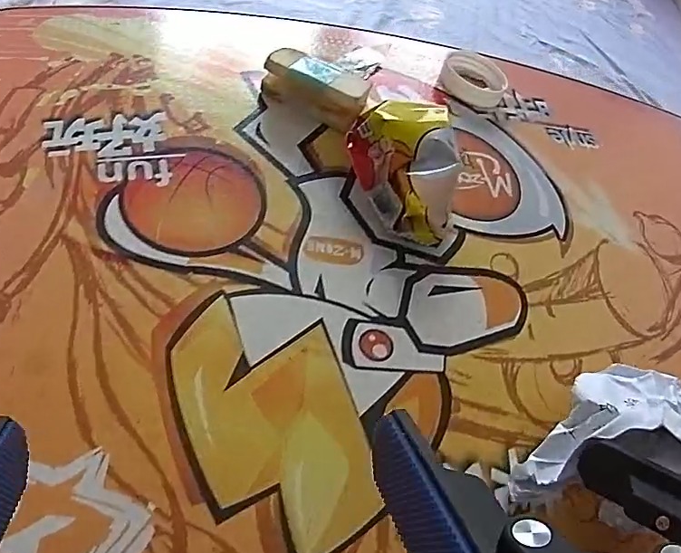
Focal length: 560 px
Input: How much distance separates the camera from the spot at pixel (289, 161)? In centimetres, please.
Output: 24.1 cm
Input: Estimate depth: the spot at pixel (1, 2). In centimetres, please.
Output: 60.7 cm
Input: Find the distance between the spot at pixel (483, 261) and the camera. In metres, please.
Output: 0.239 m
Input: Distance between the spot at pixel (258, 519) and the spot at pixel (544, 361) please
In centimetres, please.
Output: 13.1 cm
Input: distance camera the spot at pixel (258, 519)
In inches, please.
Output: 6.3 in
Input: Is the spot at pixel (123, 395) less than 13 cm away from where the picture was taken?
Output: no
